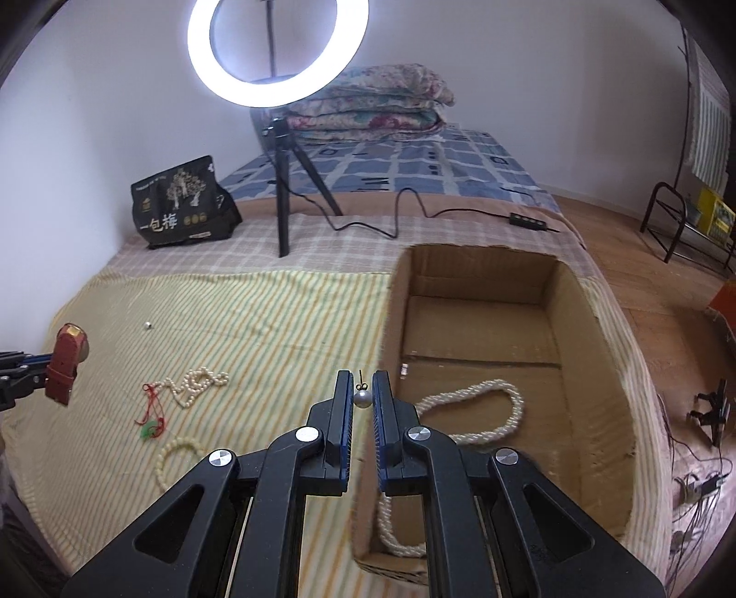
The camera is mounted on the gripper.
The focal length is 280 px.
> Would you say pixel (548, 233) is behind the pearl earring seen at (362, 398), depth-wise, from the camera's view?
Yes.
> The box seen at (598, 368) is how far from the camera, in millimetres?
The box seen at (598, 368) sits about 157 millimetres away.
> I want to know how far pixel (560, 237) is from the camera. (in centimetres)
Pixel (560, 237) sits about 36.3 centimetres away.
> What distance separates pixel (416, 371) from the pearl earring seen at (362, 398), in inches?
Close to 4.9 inches.
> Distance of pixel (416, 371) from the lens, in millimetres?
The camera is 228 millimetres from pixel (416, 371).
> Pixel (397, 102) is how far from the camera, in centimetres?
Around 83.1 centimetres.
